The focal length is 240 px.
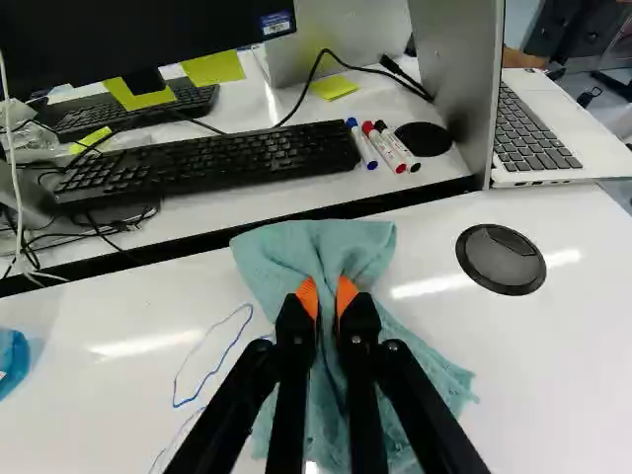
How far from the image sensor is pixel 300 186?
0.337m

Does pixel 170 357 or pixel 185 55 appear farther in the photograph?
pixel 185 55

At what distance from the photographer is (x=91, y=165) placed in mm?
353

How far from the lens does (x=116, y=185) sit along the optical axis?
1.050ft

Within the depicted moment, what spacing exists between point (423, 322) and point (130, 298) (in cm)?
32.0

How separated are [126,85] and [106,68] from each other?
0.025 metres

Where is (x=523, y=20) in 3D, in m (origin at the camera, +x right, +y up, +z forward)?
(1.399, 1.584, 1.567)

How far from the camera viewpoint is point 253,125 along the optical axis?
43.1 cm

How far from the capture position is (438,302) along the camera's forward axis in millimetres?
239

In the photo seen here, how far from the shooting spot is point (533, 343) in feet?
0.694

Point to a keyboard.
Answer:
(208, 163)

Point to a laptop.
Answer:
(543, 138)

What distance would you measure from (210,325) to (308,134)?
0.297 metres

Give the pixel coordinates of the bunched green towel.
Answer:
(287, 248)

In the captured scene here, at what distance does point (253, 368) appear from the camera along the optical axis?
11.2 centimetres

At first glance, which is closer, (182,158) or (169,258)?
(169,258)

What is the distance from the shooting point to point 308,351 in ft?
0.411

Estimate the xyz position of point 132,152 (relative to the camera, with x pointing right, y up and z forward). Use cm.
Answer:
(-30.2, 14.8, 36.7)

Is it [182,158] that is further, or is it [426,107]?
[426,107]

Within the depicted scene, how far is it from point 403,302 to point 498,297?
96 millimetres

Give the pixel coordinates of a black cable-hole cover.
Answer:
[501,259]
